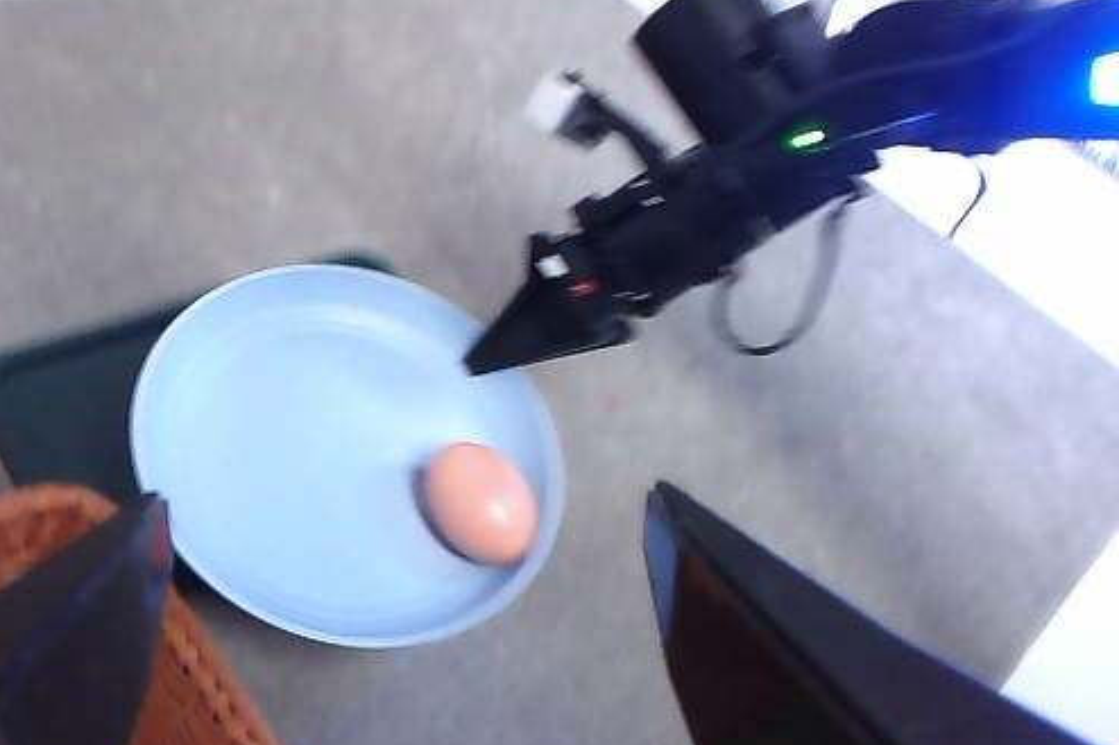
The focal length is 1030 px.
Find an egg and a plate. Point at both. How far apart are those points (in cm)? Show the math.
Egg: at (481, 506), depth ≈ 50.8 cm
Plate: at (295, 401), depth ≈ 55.7 cm
Gap across the image ≈ 10.8 cm
Depth gap = 55.7 - 50.8 = 4.9 cm
Straight-line distance = sqrt(gap across the image^2 + depth gap^2) = sqrt(10.8^2 + 4.9^2) = 11.9 cm
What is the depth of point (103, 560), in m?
0.10
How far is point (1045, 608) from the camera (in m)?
0.64
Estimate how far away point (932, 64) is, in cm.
41.4
